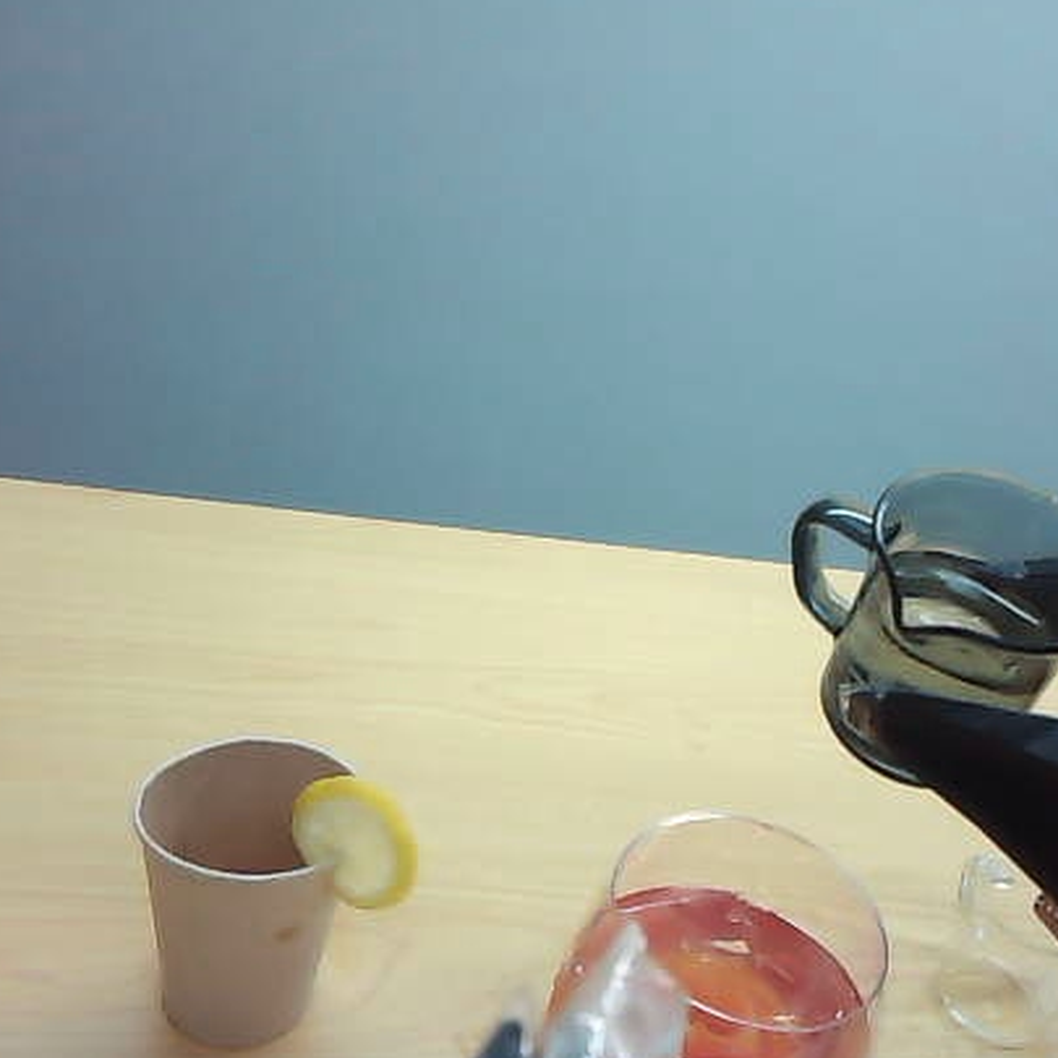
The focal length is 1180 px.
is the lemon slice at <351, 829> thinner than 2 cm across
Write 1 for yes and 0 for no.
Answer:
0
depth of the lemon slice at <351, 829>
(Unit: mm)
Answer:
394
